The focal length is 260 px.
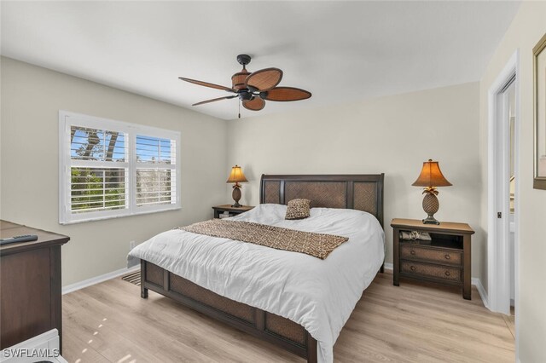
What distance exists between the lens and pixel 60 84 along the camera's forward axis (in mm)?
2840

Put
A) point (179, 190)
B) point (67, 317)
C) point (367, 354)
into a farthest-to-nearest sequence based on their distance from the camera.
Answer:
point (179, 190), point (67, 317), point (367, 354)

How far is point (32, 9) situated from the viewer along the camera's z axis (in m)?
1.79

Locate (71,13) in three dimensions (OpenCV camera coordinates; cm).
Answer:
(-145, -121, 183)

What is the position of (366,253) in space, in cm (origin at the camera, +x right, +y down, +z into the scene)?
(92, 71, 251)

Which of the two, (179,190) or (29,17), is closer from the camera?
(29,17)

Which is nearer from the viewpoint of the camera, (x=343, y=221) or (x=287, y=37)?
(x=287, y=37)

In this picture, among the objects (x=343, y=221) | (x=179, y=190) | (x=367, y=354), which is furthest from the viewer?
(x=179, y=190)

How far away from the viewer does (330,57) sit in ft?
8.11

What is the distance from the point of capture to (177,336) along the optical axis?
2.10 m

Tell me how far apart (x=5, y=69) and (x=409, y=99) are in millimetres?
4511

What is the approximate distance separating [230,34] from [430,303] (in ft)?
10.4

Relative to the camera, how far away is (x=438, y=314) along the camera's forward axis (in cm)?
241

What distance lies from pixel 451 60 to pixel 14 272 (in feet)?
12.3

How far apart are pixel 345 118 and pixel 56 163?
3711 mm

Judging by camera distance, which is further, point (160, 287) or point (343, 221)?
point (343, 221)

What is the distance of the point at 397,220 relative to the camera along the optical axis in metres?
3.27

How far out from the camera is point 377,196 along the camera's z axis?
3.47m

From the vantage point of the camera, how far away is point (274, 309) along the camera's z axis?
1739 millimetres

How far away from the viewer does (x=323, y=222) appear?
10.7 ft

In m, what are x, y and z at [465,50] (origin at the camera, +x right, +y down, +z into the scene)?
(1.76, -1.20, 2.33)

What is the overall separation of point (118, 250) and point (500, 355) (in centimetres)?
401

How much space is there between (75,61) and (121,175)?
142 cm
